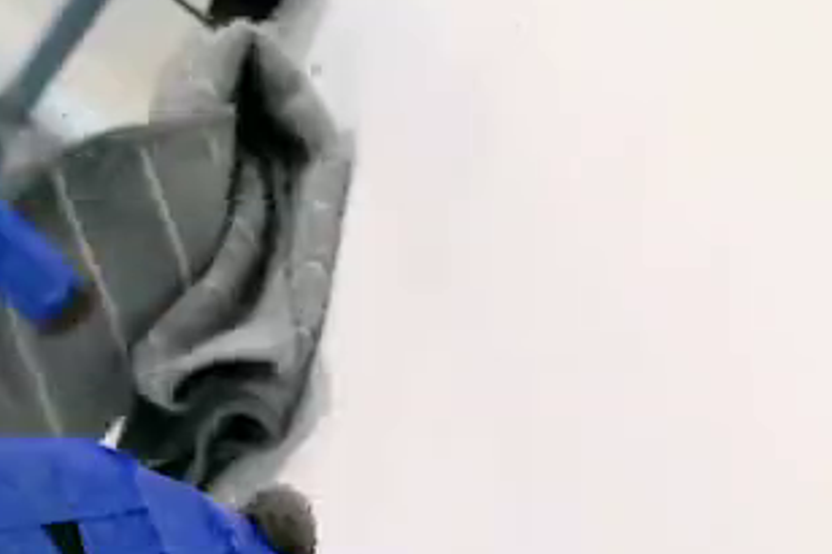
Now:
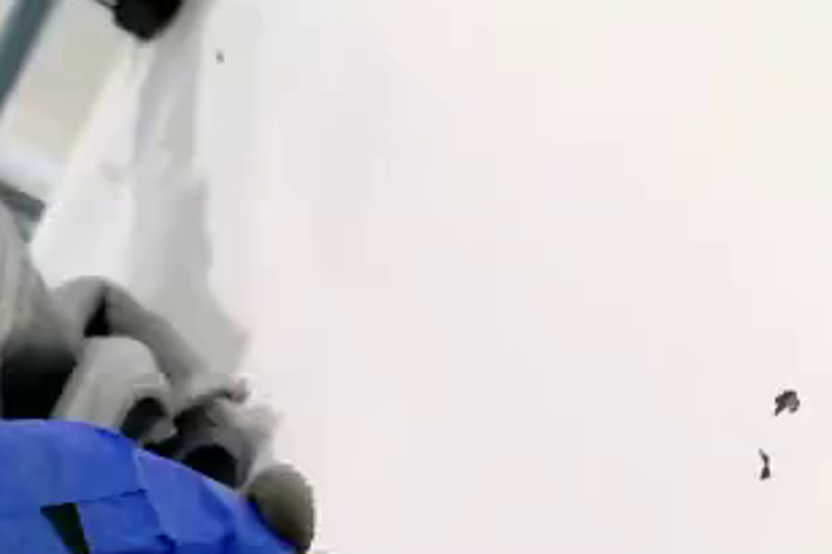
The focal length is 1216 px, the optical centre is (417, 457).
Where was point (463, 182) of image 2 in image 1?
[562, 247]
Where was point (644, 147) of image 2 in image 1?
[757, 250]
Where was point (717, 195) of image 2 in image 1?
[829, 314]
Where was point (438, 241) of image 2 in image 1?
[531, 302]
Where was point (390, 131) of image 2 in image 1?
[489, 180]
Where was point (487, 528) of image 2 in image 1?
out of view
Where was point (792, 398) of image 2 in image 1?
out of view
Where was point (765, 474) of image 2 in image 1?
out of view
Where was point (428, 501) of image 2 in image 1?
out of view
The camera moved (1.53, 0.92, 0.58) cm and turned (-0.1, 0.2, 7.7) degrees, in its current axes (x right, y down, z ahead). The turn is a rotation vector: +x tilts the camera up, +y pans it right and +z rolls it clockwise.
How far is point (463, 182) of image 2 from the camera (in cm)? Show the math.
Match in image 1: (562, 247)
Lens distortion: small
With the camera's turn undone = (562, 247) rotated by (0.1, -0.2, -7.7) degrees = (528, 228)
Disparity in x = 528 − 463 = 65 px
Pixels from centre = 528 − 417 = 111 px
Depth = (focal length × move right − pixels from centre × move ahead) / disparity = (1216 × 1.53 − 111 × 0.58) / 65 = (1860.48 − 64.38) / 65 = 1796.1 / 65 = 27.6 cm
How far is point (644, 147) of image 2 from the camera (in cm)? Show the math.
Match in image 1: (757, 250)
Lens distortion: small
With the camera's turn undone = (757, 250) rotated by (0.1, -0.2, -7.7) degrees = (722, 205)
Disparity in x = 722 − 644 = 78 px
Pixels from centre = 722 − 417 = 305 px
Depth = (focal length × move right − pixels from centre × move ahead) / disparity = (1216 × 1.53 − 305 × 0.58) / 78 = (1860.48 − 176.9) / 78 = 1683.58 / 78 = 21.6 cm
